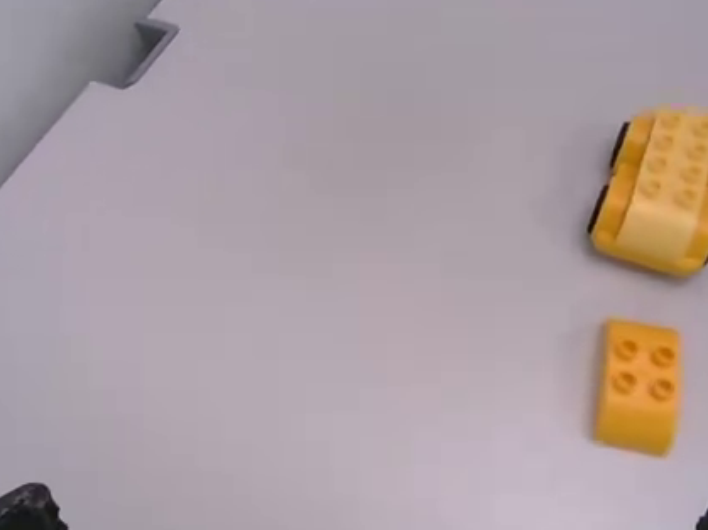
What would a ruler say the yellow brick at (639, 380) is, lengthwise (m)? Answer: About 0.057m.
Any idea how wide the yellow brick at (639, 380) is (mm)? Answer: About 33mm.
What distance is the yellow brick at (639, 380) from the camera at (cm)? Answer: About 29.3cm.
